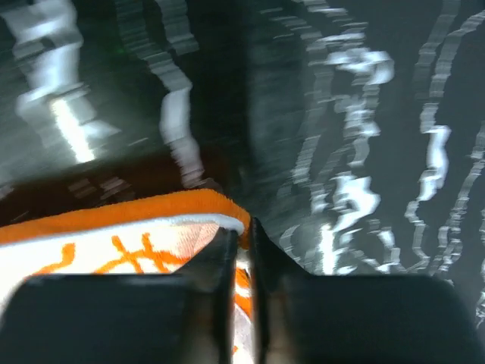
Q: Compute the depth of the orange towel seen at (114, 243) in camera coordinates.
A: 135 mm
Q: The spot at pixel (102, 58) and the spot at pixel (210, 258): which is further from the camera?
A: the spot at pixel (102, 58)
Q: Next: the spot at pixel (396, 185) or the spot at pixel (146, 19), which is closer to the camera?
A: the spot at pixel (146, 19)
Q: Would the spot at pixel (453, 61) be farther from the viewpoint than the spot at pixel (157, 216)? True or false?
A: true
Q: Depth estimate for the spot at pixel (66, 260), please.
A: 135 mm
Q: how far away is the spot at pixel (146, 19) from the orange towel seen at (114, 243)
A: 95 mm
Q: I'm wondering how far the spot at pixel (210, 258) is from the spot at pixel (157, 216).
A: 45 mm
